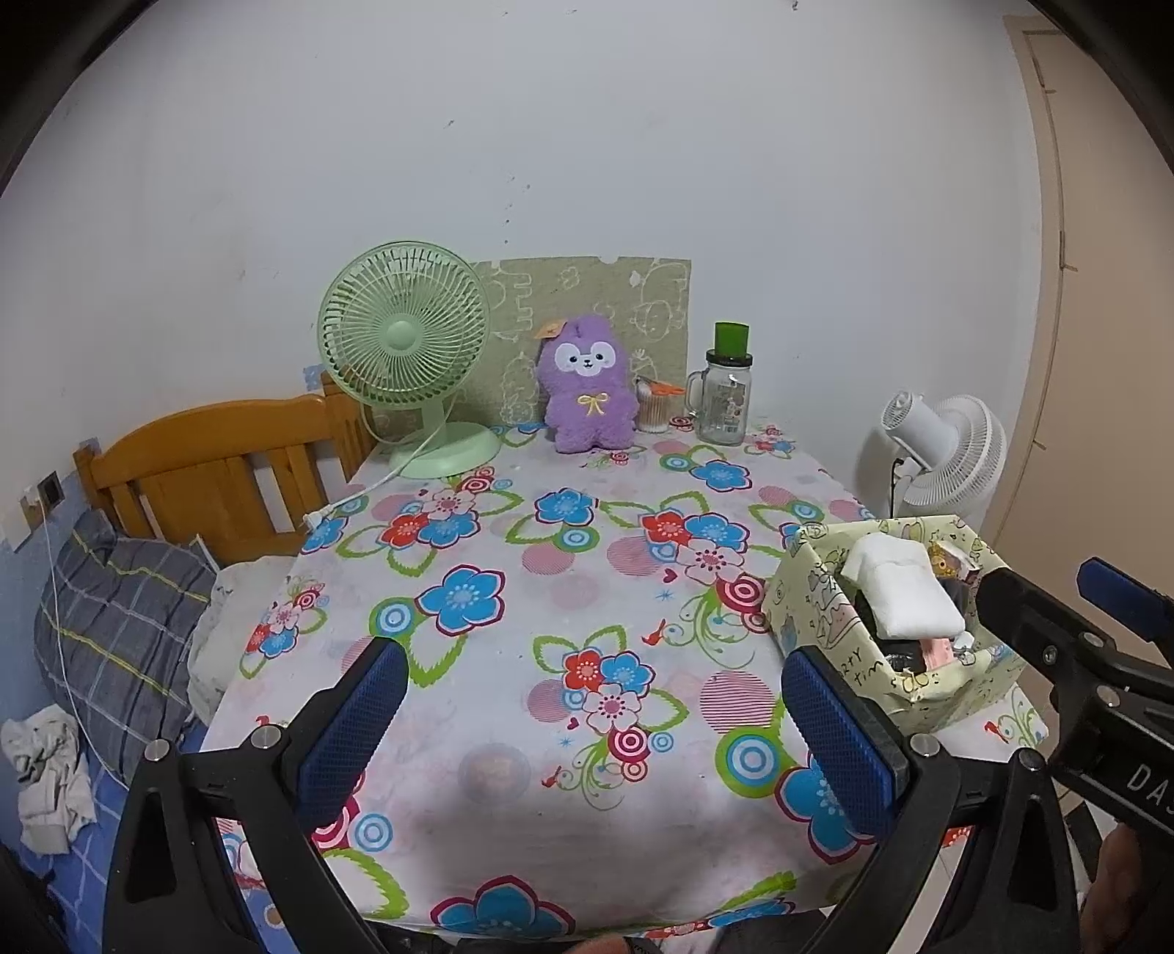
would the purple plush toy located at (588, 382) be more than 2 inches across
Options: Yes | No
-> Yes
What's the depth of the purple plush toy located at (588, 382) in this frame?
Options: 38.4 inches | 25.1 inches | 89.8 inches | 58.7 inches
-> 25.1 inches
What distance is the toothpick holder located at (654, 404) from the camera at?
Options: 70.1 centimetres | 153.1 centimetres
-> 70.1 centimetres
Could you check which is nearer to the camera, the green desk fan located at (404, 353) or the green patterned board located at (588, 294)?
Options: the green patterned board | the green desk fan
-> the green desk fan
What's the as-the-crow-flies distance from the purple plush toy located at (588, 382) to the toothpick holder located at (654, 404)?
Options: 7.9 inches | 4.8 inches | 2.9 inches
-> 4.8 inches
